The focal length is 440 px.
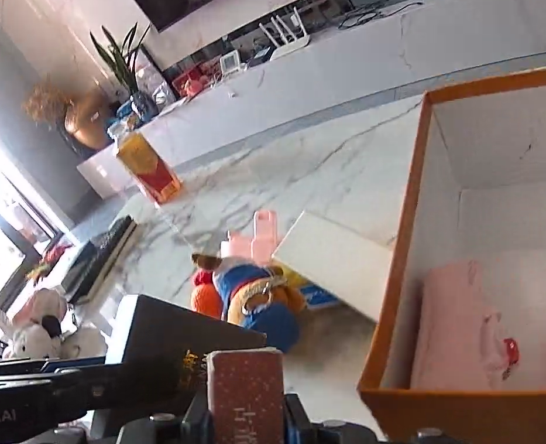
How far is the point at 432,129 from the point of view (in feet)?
1.173

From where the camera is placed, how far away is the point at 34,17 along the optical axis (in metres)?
2.281

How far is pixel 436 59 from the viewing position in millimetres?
1638

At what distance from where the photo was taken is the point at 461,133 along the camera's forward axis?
38.3 centimetres

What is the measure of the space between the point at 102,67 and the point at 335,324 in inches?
98.79

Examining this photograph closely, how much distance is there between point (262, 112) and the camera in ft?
6.765

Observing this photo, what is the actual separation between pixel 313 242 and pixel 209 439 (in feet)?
0.984

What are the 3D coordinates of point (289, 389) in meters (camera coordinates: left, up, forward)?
(-0.014, -0.137, 0.343)

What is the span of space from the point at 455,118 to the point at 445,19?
1446mm

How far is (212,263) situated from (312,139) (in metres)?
0.355

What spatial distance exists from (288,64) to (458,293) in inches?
70.68

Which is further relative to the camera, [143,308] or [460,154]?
[460,154]

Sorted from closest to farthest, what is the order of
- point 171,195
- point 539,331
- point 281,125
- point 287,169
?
point 539,331, point 287,169, point 171,195, point 281,125

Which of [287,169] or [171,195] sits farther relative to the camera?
[171,195]

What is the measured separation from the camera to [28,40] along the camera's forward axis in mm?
2402

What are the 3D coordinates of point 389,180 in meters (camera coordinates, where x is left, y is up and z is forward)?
(-0.138, 0.052, 0.509)

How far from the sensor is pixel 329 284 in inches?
13.20

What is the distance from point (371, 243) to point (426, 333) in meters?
0.132

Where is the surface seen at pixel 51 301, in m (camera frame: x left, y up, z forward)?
(0.345, -0.114, 0.613)

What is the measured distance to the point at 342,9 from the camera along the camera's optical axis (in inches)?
74.71

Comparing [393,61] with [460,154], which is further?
[393,61]

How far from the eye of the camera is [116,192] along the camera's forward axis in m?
2.767

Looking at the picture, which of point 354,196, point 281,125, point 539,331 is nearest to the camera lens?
point 539,331
